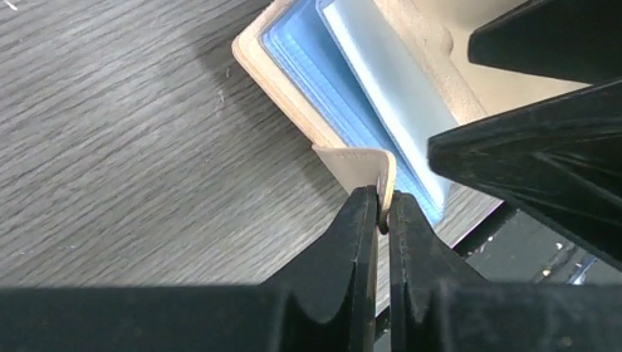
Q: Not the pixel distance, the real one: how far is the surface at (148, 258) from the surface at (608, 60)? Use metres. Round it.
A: 0.18 m
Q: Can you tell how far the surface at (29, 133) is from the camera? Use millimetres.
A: 184 mm
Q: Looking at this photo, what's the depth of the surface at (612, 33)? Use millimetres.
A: 171 mm
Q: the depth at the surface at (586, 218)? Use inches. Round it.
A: 6 in
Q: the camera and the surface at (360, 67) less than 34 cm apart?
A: Yes
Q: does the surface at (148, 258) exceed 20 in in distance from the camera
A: No
